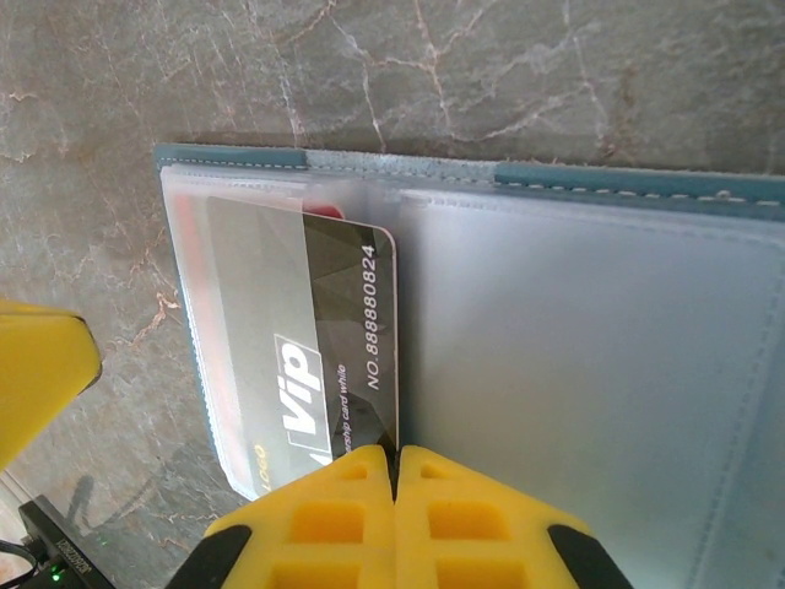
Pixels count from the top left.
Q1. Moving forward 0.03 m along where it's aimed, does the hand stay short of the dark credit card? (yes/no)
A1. no

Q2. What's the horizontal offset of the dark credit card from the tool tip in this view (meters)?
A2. 0.018 left

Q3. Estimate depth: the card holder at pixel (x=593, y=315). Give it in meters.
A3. 0.068

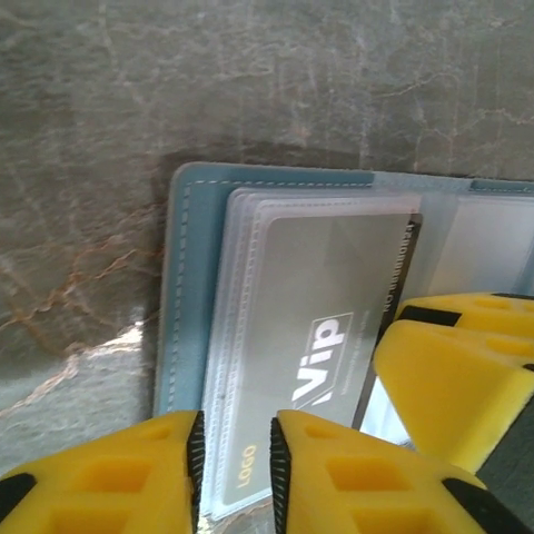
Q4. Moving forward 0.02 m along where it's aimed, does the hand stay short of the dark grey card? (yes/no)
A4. yes

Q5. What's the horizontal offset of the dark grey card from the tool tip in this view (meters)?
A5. 0.022 right

